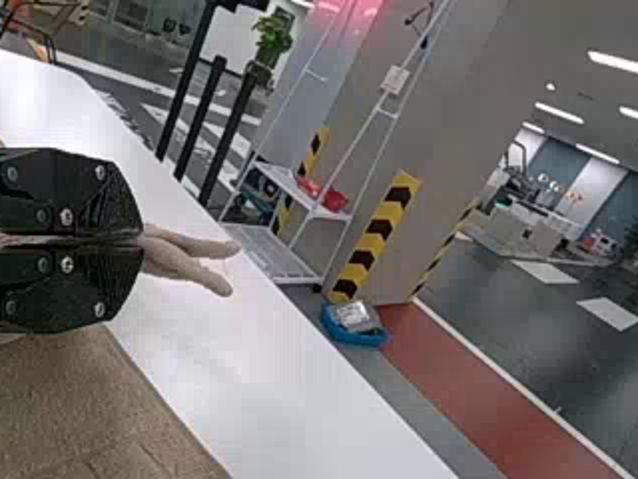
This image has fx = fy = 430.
* **the towel at (48, 408) camera range:** 0.22 m.
* **depth at the spot at (457, 274):** 4.26 m.
* **camera depth of the spot at (405, 262):** 2.61 m.
* **d(the towel at (48, 408), the spot at (118, 456)):** 0.05 m.
* **the spot at (489, 258) distance to camera:** 5.63 m.
* **Distance (the spot at (511, 34), the spot at (489, 258)):** 4.00 m.
* **the spot at (593, 250) camera distance:** 9.12 m.
* **the spot at (511, 34) depth from viewpoint:** 2.02 m.
